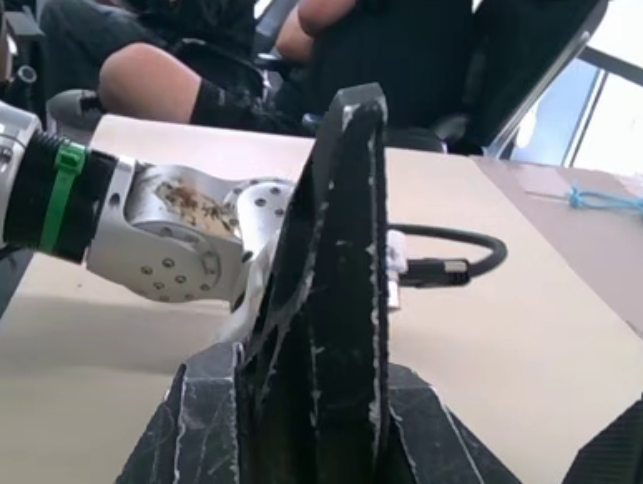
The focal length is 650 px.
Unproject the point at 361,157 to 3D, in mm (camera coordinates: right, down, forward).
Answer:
(4, -9, 69)

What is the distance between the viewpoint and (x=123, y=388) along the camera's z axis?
12.14 inches

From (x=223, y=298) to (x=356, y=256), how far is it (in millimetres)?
251

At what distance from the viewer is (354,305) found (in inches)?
2.63

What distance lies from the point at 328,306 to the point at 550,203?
636 mm

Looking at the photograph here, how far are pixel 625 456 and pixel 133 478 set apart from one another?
112 mm

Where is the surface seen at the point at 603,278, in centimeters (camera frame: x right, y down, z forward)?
(21.5, 2.9, 52.5)

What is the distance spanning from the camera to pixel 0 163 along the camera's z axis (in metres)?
0.277

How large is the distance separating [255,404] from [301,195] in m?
0.024

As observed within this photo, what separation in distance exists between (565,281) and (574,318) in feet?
0.185

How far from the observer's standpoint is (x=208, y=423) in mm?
67

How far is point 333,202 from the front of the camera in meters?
0.068

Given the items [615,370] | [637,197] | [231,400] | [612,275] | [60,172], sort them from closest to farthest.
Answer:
1. [231,400]
2. [60,172]
3. [615,370]
4. [612,275]
5. [637,197]

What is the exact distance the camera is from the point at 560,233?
59.6 cm

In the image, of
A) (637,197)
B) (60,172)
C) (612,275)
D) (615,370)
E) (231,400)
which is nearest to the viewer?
(231,400)

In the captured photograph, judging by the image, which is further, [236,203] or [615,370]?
[615,370]

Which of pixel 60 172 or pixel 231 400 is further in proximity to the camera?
pixel 60 172

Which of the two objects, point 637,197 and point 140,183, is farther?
point 637,197

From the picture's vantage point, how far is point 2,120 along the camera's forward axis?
0.286 metres

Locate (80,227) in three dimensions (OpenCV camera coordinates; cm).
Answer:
(-10.9, -0.7, 29.0)

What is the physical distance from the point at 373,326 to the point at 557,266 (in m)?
0.495

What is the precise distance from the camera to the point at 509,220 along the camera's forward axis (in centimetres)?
60.5

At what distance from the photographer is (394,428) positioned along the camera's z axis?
7.0 centimetres
